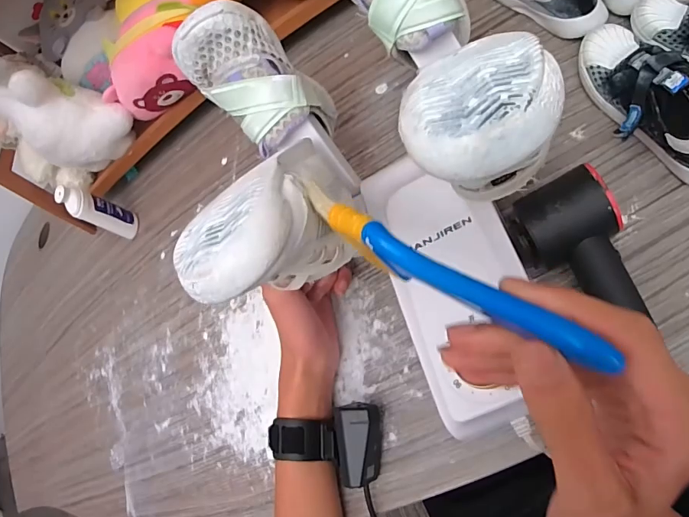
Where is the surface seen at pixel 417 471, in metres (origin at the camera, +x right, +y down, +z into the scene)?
(0.057, 0.180, 0.364)

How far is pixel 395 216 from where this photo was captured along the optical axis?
347 mm

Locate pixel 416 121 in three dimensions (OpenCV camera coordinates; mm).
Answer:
(27, -53, 174)

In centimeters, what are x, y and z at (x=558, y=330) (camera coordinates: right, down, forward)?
(6.9, 2.4, 14.1)

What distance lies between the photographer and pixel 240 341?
497 mm

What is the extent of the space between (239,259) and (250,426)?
1.064ft

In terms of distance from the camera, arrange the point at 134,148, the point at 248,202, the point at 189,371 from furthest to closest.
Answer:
the point at 134,148, the point at 189,371, the point at 248,202

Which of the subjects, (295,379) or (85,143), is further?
(85,143)

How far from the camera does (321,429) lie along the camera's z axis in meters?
0.37

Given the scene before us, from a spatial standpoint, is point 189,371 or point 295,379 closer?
point 295,379

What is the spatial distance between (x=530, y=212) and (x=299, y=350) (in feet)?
0.67

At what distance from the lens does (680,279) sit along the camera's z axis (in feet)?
0.96

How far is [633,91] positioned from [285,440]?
398 millimetres

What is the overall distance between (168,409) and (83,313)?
0.29 metres

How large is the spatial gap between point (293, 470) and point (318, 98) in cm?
30.5

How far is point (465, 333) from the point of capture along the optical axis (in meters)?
0.18

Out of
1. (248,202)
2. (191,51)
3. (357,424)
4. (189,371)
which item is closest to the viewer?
(248,202)

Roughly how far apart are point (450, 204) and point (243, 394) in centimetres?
29.6

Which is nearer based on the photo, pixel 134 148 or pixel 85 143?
pixel 85 143

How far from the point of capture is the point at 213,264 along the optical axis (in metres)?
0.20

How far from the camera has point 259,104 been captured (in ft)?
1.10

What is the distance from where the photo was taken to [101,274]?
0.70m

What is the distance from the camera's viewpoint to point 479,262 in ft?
1.03
